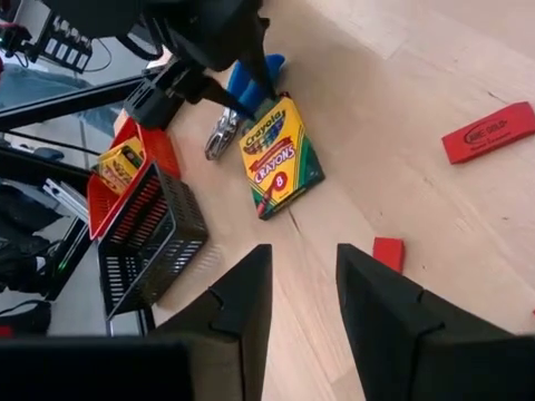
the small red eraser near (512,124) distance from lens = 0.21 metres
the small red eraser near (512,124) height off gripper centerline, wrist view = 0.02 metres up
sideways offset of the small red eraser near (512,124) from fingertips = 0.13 metres right
